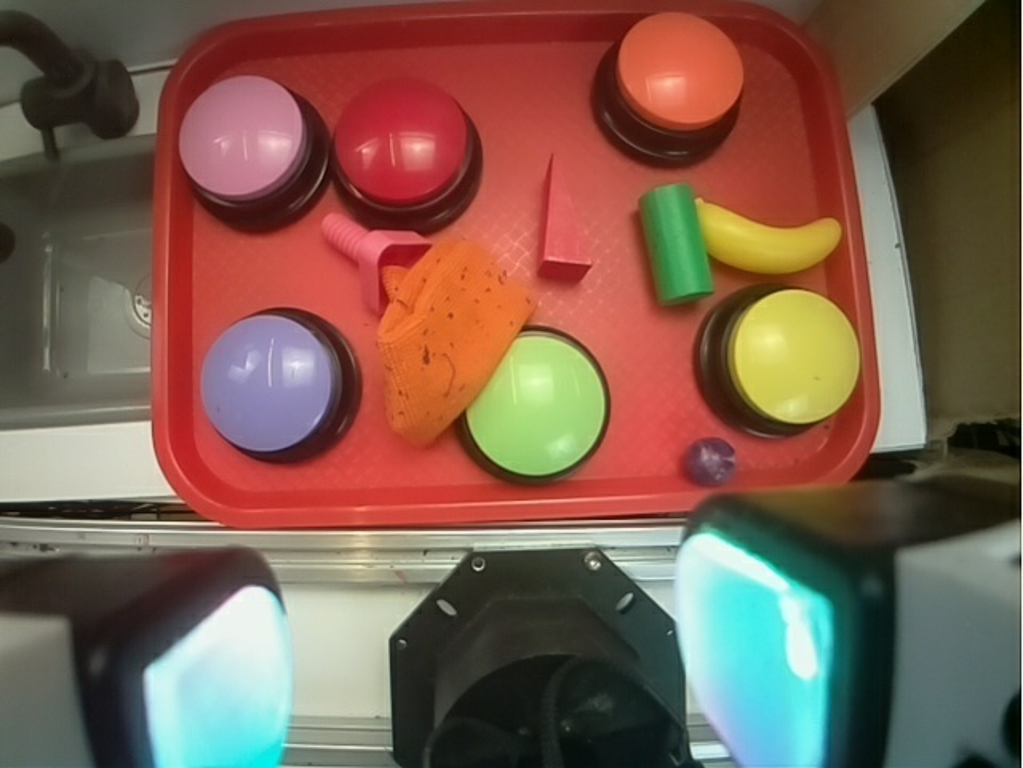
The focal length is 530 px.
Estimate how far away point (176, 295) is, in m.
0.30
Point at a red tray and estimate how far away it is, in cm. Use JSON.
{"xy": [175, 466], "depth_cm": 28.9}
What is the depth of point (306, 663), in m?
0.29
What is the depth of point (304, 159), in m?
0.29
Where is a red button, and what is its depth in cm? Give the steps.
Pixel: (403, 146)
Edge pixels: (333, 144), (472, 144)
Apparent size = 472 − 333 = 139 px
Physical size ≈ 7.4 cm
Distance = focal length × physical size / apparent size = 530 × 7.4 / 139 = 28.2 cm
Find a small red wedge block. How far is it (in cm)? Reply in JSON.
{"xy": [561, 228], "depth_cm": 27.3}
